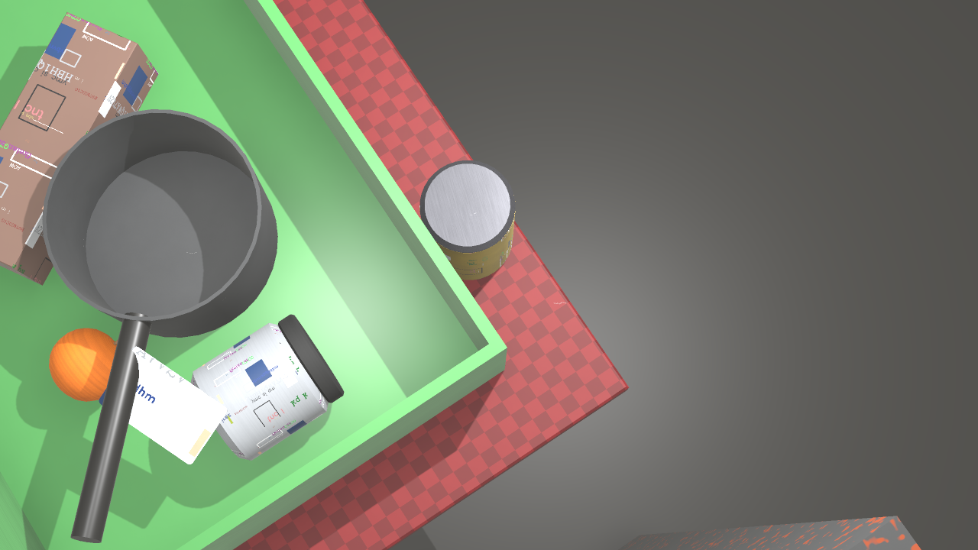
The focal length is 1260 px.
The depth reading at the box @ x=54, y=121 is 102 cm.
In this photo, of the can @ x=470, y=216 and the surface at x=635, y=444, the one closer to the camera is the can @ x=470, y=216.
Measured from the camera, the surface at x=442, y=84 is 183 cm away.
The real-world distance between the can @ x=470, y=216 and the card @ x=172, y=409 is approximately 27 cm.
